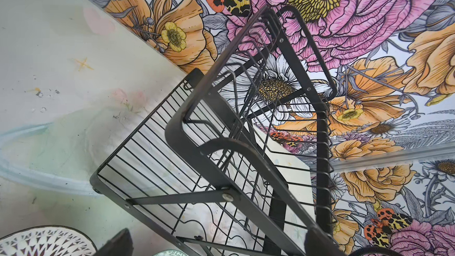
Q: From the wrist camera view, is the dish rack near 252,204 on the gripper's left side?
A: Nope
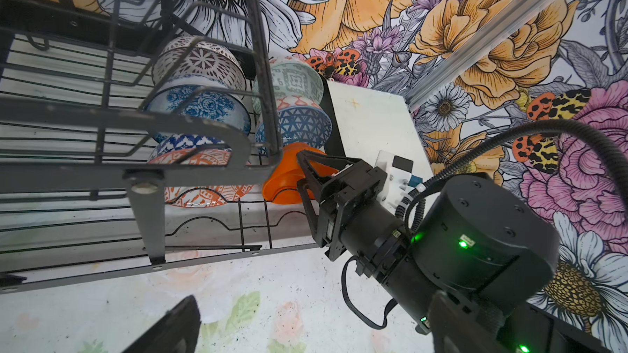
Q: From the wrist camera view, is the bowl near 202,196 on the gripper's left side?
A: Yep
